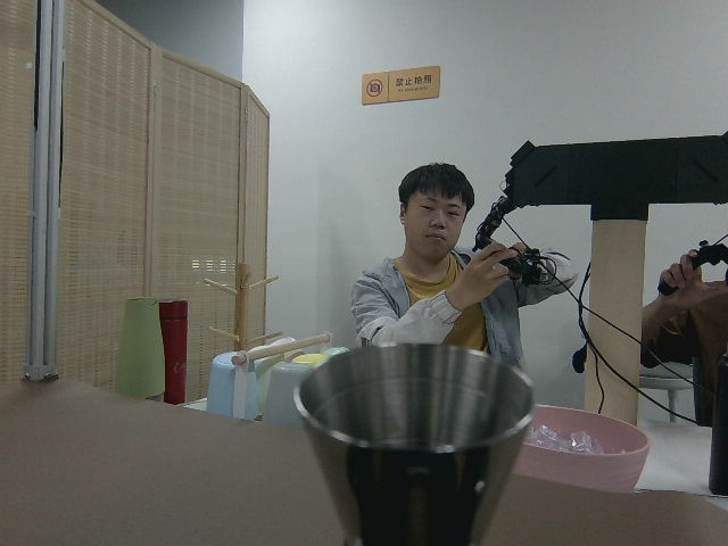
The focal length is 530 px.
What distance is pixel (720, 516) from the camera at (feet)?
1.4
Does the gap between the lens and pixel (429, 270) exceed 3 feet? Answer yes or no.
yes
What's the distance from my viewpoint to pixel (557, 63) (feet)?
7.6
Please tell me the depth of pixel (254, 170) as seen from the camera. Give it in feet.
7.0
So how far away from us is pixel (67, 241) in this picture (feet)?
4.3
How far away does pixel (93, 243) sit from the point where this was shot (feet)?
4.6
